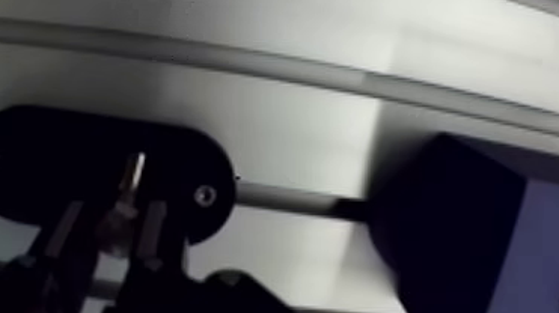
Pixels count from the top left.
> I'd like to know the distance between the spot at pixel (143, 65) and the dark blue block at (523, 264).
The dark blue block at (523, 264) lies at a distance from the spot at pixel (143, 65) of about 148 millimeters.
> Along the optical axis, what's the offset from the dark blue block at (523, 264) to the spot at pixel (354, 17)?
Taking the dark blue block at (523, 264) as the reference, the spot at pixel (354, 17) is farther away by 48 millimeters.
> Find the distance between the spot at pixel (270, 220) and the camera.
From where the picture was taken, the spot at pixel (270, 220) is about 226 millimeters away.
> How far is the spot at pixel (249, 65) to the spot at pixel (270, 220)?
Going straight from the spot at pixel (249, 65) to the spot at pixel (270, 220) covers 61 millimeters.
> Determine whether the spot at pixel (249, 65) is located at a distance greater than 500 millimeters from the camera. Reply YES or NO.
NO
